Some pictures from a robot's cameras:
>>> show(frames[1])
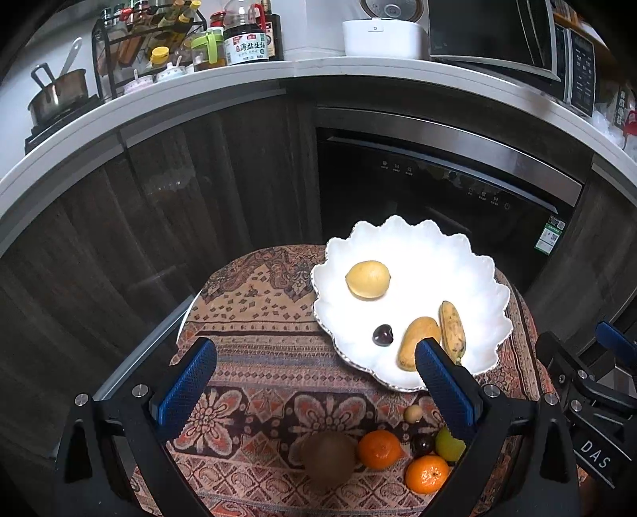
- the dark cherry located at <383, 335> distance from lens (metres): 0.294
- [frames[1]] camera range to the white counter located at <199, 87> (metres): 0.267
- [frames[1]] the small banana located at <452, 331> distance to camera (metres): 0.279
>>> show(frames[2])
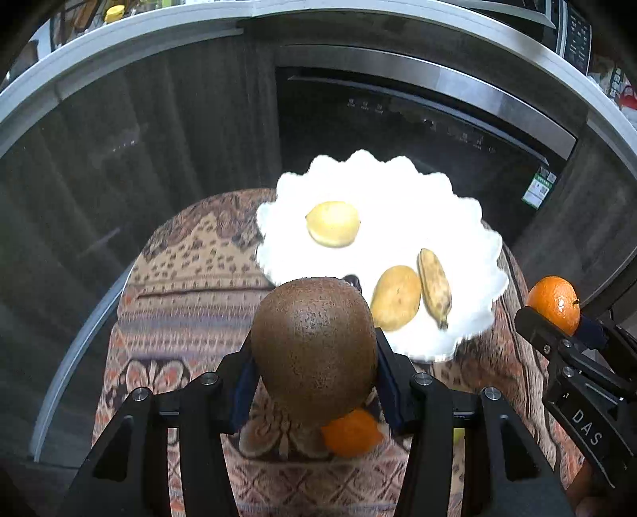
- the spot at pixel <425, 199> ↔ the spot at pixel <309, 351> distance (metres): 0.312
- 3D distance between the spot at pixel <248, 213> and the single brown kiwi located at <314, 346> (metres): 0.305
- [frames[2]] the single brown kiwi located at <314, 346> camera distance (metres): 0.079
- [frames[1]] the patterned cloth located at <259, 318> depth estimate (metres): 0.351
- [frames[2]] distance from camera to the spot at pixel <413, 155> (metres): 0.408
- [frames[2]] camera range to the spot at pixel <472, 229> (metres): 0.269
